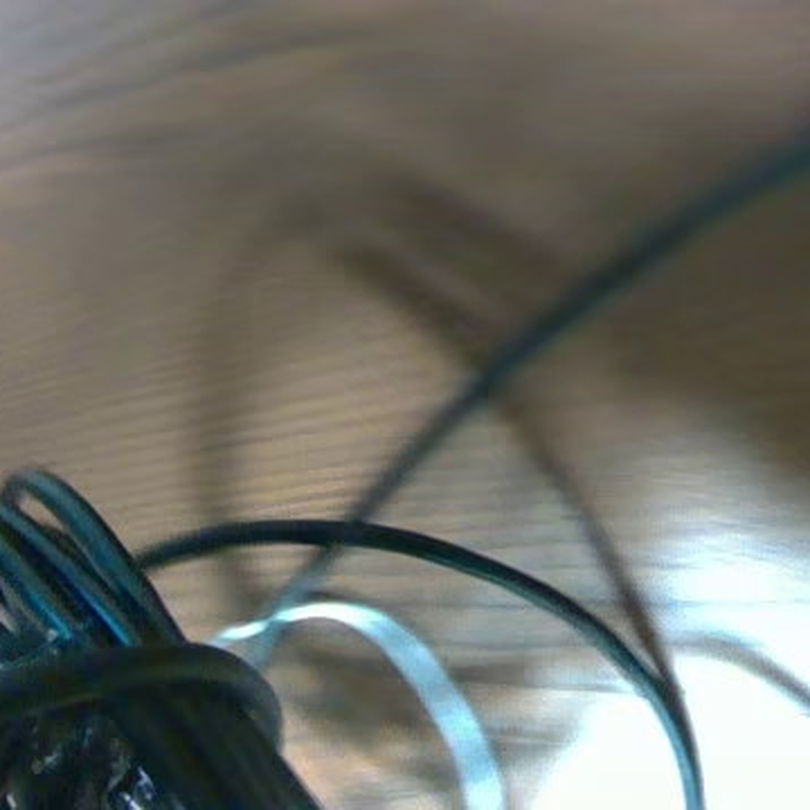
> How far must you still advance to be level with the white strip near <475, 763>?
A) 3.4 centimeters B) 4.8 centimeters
B)
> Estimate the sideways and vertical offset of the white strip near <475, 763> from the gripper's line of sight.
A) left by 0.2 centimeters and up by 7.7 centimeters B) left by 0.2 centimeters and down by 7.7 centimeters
B)
